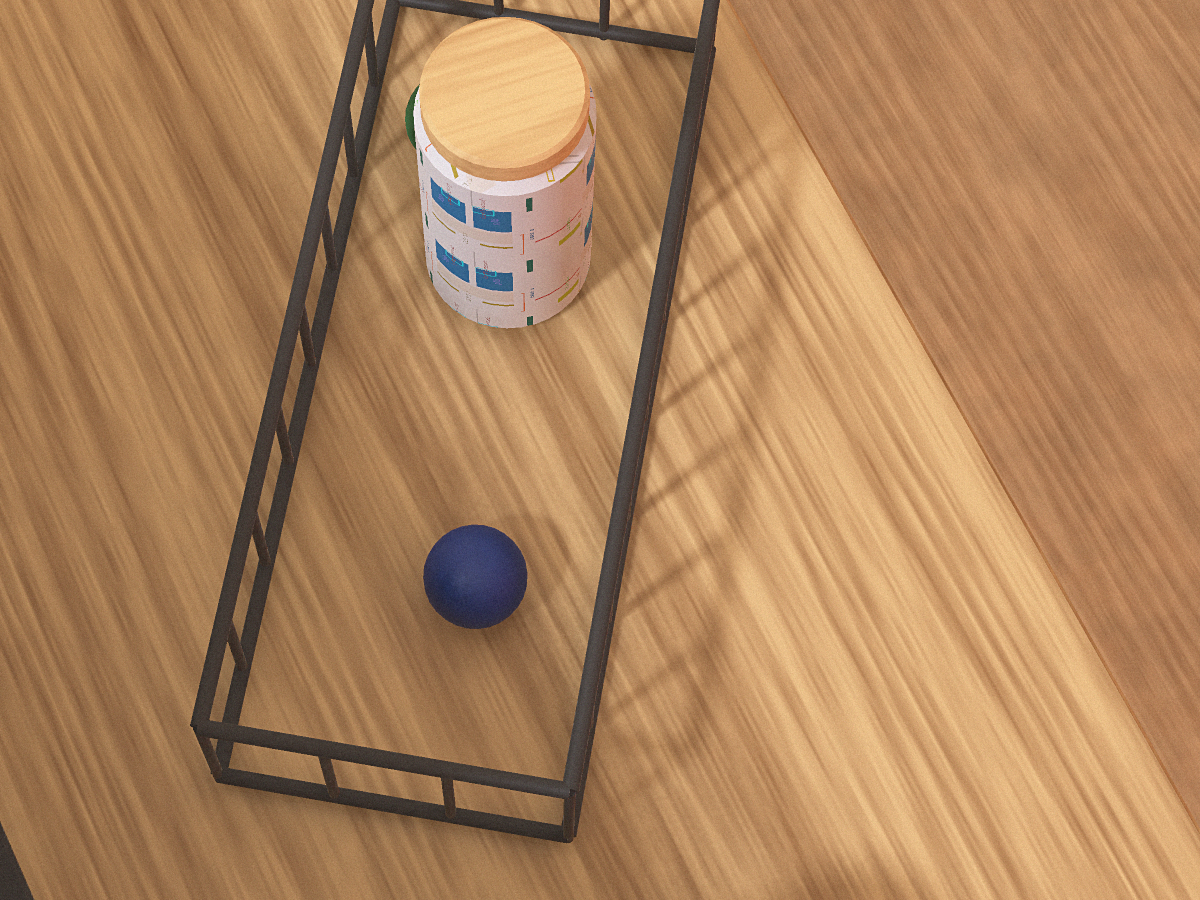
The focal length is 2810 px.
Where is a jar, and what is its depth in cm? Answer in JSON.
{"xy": [506, 171], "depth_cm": 107.9}
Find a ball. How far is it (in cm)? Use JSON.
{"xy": [475, 576], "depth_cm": 113.3}
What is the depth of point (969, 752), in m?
1.154
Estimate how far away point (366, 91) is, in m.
1.251
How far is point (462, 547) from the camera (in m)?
1.137
